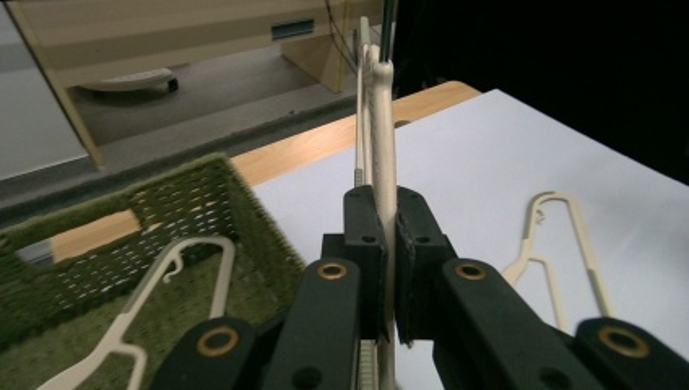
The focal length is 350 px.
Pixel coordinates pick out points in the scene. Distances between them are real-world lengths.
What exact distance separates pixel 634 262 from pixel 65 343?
2.030 feet

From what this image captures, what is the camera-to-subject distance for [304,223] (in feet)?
1.425

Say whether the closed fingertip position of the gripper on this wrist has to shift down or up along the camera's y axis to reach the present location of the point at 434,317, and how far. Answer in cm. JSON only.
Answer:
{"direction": "down", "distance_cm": 2.1}

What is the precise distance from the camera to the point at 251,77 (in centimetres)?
190.8

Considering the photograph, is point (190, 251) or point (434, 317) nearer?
point (434, 317)

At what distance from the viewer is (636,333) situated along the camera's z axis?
0.056m

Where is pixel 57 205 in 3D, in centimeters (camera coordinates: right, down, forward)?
(-96.2, 3.9, 117.5)

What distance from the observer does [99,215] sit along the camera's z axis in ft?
0.940

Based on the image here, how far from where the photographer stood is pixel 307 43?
187.1cm

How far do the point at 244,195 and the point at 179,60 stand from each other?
49.09 inches

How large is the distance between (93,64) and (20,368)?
1.183 m

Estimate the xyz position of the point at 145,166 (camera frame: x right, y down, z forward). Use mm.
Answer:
(-754, -105, 1335)

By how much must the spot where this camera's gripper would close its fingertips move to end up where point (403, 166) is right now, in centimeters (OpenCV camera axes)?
(8.1, -4.8, 41.9)

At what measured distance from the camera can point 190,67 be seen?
1.932m

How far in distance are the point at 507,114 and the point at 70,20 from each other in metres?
1.264

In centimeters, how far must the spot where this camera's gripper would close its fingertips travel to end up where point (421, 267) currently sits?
3.7

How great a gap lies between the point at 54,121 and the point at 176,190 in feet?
3.807

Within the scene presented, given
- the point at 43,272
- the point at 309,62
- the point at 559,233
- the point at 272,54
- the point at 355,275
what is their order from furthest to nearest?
1. the point at 272,54
2. the point at 309,62
3. the point at 559,233
4. the point at 43,272
5. the point at 355,275

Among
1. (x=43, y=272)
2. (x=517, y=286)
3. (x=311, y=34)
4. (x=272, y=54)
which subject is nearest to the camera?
(x=43, y=272)

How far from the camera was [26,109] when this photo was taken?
1077 mm

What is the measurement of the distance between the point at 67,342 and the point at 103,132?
144.1 centimetres

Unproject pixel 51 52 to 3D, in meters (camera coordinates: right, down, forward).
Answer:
(-0.899, -0.436, 1.075)

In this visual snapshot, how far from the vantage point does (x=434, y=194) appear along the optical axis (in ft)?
1.611

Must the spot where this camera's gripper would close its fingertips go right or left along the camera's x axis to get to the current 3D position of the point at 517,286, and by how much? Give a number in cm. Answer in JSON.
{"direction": "right", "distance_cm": 18.5}

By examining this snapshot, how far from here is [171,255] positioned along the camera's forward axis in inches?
13.11

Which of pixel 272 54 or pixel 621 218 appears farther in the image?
pixel 272 54

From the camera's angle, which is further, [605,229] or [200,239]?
[605,229]
